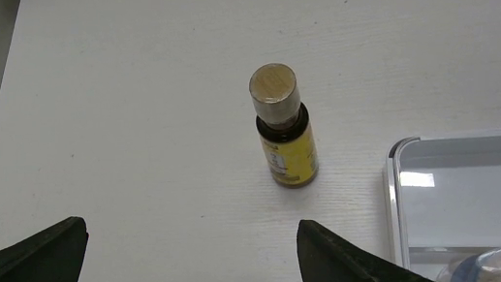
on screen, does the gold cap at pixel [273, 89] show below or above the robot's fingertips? above
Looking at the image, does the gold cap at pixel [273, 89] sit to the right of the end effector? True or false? true
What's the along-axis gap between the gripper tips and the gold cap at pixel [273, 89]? 10.3 cm
